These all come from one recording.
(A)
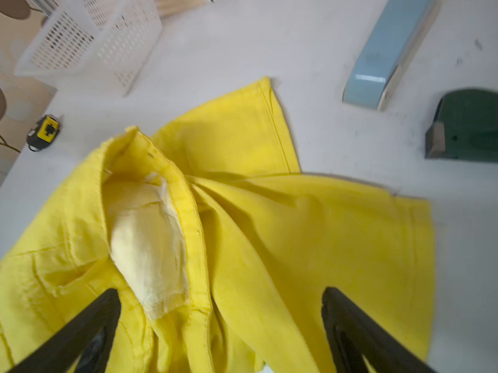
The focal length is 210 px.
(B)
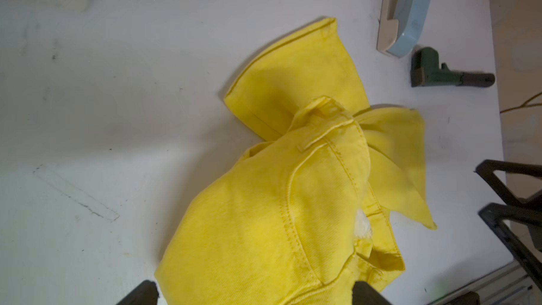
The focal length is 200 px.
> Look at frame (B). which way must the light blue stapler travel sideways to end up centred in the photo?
Left
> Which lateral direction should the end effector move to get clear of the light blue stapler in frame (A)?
Left
